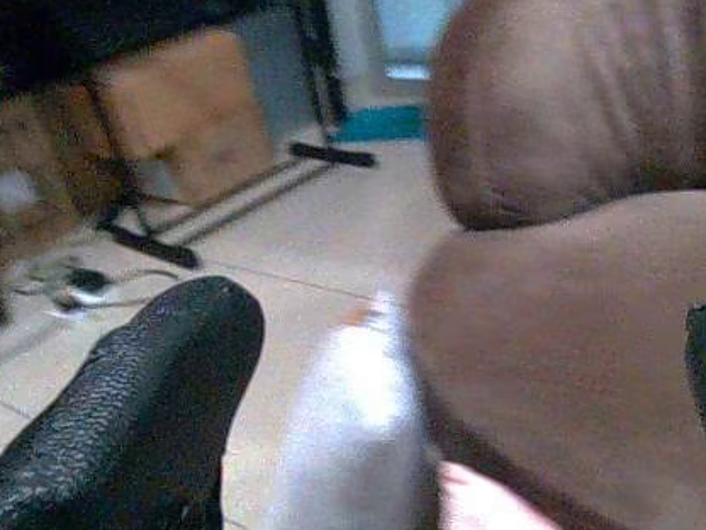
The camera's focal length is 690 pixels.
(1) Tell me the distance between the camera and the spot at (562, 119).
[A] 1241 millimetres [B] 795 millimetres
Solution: [B]
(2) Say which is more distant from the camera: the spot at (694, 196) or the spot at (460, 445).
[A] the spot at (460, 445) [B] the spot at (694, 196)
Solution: [B]
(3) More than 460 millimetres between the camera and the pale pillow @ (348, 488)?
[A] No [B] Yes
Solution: [B]
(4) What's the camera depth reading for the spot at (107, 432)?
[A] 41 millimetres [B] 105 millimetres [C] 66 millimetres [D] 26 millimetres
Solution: [C]
